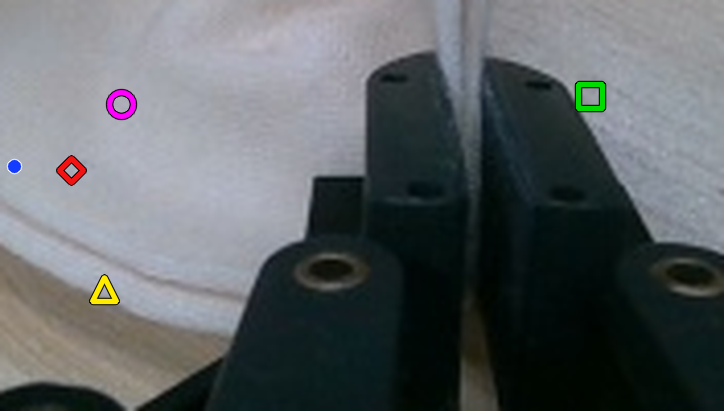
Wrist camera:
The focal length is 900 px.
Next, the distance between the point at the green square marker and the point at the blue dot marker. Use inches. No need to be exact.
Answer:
I get 3 inches.
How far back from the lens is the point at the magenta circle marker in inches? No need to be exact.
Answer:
Around 5 inches.
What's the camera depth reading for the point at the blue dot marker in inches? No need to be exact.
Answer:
I'd estimate 5 inches.
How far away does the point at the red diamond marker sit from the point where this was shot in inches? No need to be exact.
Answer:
Its depth is about 4 inches.
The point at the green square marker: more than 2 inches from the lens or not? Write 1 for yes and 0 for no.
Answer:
1
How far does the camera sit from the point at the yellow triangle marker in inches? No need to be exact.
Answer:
4 inches, roughly.
